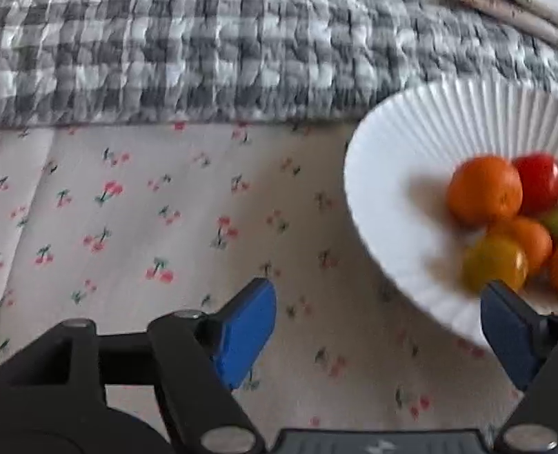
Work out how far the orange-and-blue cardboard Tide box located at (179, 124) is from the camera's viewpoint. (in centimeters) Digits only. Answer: Not visible.
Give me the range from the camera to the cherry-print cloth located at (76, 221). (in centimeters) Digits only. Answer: 27.8
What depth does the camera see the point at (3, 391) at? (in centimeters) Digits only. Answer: 6.9
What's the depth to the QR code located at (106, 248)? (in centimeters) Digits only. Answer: Not in view.
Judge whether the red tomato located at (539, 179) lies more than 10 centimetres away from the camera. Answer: Yes.
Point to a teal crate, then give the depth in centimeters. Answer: No teal crate visible.
